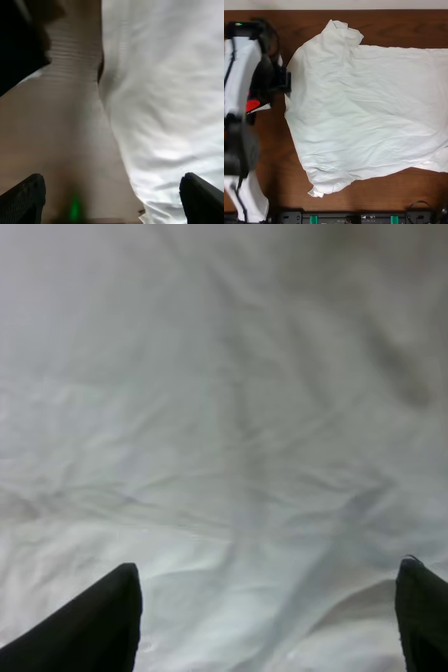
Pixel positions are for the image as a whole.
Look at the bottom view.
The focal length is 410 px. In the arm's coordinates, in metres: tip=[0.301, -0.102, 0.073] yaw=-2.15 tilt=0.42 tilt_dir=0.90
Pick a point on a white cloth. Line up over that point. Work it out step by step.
White cloth: pixel (269, 411)
Where the gripper would land: (349, 460)
Offset right in the image ~ -0.036 m
Offset up in the image ~ 0.016 m
Image right, in the arm's axes = (cos(yaw), sin(yaw)) = (cos(-2.15), sin(-2.15)) = (-0.547, -0.837)
Image up, in the arm's axes = (-sin(yaw), cos(yaw)) = (0.837, -0.547)
Move = offset right * image right + offset up * image up = -0.036 * (-0.547, -0.837) + 0.016 * (0.837, -0.547) = (0.033, 0.021) m
Target = tip + move = (0.301, -0.102) + (0.033, 0.021) = (0.334, -0.081) m
Distance to move = sqrt(0.033**2 + 0.021**2) = 0.039 m
Lined up to begin with (within 0.02 m)? 0.039 >= 0.02, so no
